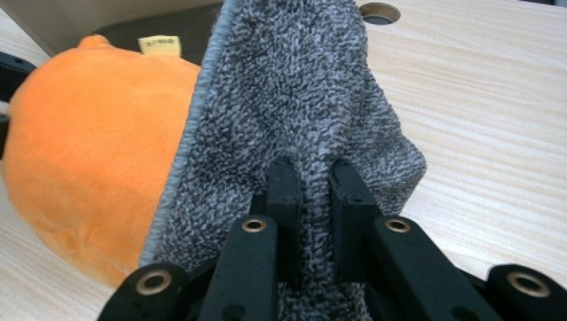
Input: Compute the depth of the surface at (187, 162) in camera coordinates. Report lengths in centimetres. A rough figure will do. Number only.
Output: 9
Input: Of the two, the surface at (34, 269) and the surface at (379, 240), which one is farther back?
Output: surface at (34, 269)
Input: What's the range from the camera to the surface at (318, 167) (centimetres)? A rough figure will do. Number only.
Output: 9
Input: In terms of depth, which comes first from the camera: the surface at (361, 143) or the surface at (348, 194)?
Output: surface at (348, 194)
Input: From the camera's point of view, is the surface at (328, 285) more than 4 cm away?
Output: yes
